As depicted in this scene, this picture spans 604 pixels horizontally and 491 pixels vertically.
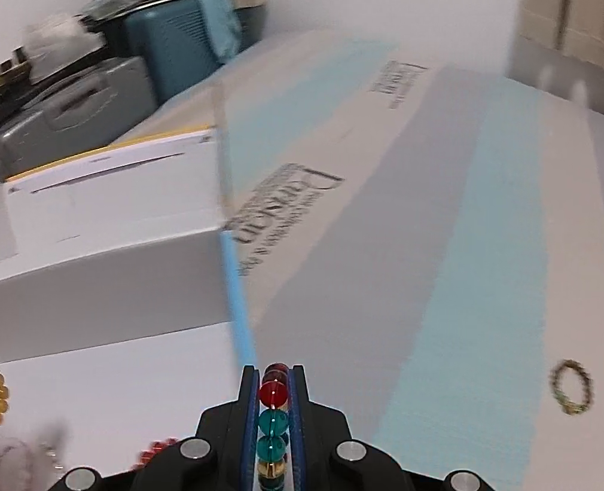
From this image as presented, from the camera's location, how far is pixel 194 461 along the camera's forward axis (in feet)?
0.207

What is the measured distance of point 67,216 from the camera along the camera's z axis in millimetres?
464

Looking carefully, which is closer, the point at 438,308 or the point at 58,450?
the point at 58,450

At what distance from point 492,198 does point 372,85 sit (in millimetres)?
460

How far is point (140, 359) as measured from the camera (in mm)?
332

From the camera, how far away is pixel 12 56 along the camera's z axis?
1.976ft

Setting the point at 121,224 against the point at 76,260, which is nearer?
the point at 76,260

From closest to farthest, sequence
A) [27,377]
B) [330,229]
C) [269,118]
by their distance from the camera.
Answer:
[27,377] < [330,229] < [269,118]

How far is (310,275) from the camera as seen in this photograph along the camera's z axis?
41.4cm

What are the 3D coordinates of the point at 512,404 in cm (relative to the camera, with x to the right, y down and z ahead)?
(20.5, 14.4, 28.7)

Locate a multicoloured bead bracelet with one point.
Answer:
(273, 431)

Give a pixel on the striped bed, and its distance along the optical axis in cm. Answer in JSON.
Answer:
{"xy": [476, 258], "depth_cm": 43.3}

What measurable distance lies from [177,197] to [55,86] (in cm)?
56.3

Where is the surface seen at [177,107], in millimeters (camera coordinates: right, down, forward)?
(-262, -306, 730)

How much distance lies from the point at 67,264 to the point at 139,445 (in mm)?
172

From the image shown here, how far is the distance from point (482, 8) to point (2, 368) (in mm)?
1329

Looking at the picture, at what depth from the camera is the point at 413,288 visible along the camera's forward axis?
398 millimetres

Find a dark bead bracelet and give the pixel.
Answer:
(573, 386)

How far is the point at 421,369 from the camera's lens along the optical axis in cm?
32.2

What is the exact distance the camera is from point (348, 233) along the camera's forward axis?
0.467 meters
